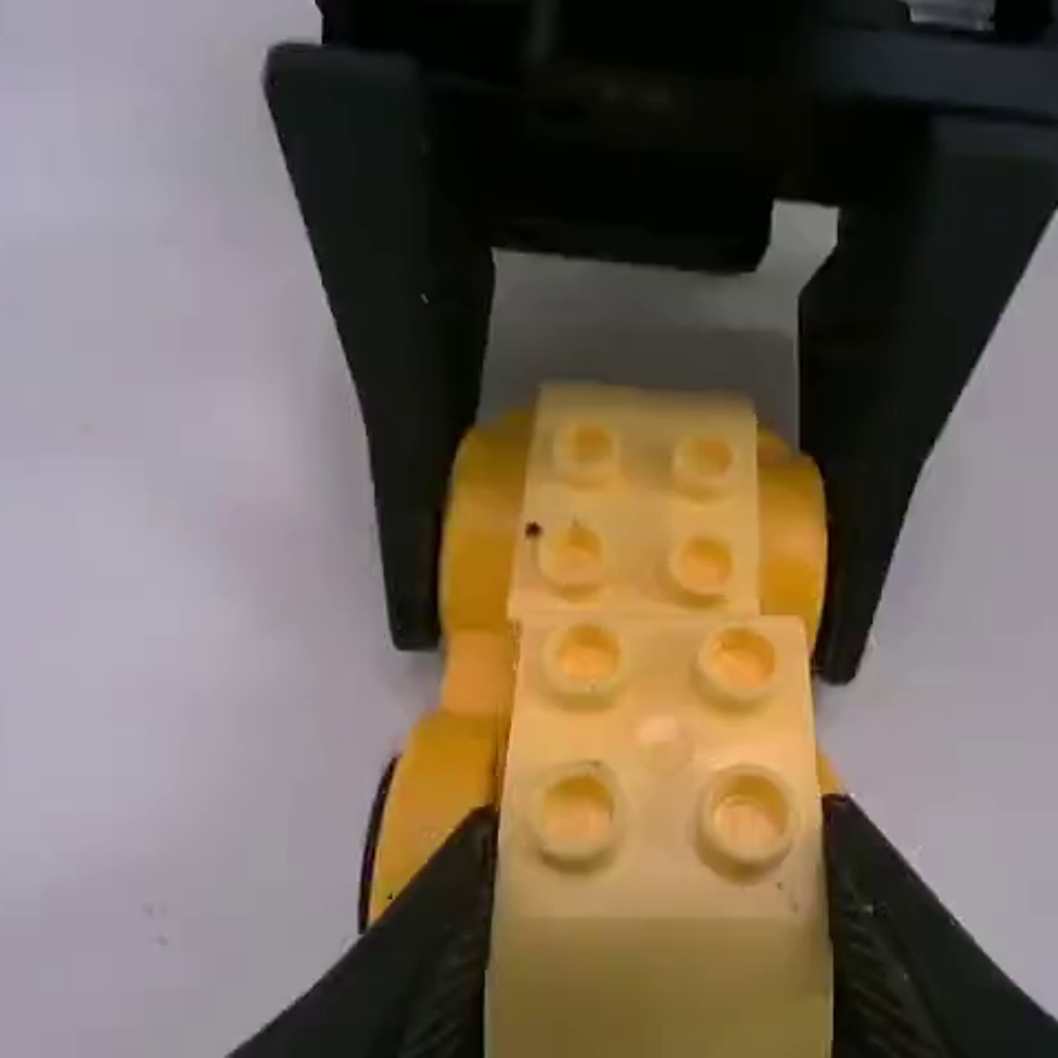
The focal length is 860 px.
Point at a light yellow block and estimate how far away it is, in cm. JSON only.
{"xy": [662, 876], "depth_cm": 8.3}
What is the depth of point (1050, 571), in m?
0.163
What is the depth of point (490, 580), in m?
0.121
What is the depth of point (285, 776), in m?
0.133
